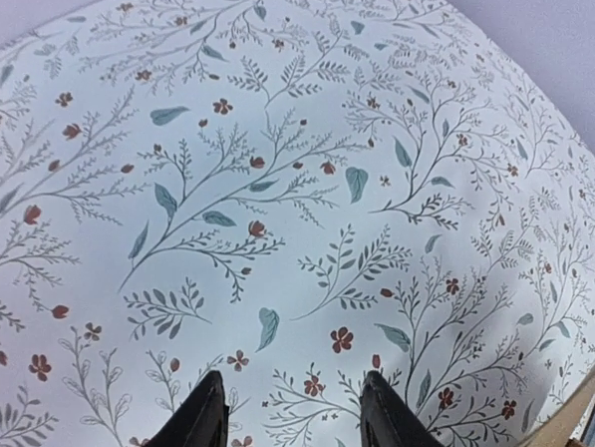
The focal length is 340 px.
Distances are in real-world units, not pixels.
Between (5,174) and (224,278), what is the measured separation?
0.20 m

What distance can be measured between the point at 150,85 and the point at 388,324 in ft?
0.88

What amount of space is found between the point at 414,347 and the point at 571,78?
57.1 centimetres

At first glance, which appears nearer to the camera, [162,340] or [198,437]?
[198,437]

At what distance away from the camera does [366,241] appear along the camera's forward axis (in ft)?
0.81

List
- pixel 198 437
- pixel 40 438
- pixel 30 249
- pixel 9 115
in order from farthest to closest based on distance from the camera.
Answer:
pixel 9 115 → pixel 30 249 → pixel 40 438 → pixel 198 437

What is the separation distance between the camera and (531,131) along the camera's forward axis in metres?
0.38

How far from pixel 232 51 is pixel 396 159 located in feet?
0.60

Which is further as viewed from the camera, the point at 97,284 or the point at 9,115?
the point at 9,115

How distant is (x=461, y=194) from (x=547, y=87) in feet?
1.33

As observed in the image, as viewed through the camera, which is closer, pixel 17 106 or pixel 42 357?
pixel 42 357

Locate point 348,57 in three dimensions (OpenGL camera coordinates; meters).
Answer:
(0.054, 0.175, -0.328)

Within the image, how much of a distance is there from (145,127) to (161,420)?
208mm

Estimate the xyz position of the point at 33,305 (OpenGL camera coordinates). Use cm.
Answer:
(-17.1, -5.5, -17.0)

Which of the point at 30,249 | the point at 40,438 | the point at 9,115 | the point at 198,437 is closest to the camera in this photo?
the point at 198,437

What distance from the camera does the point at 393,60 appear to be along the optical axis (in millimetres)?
347

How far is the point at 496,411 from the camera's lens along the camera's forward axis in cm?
21.6

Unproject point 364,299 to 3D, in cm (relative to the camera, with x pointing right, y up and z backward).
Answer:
(4.6, -5.3, -22.9)

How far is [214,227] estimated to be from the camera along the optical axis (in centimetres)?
22.3

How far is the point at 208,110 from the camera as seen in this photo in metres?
0.26

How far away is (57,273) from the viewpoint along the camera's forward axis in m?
0.18

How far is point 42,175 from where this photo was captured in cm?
20.3

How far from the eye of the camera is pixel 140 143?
0.764ft
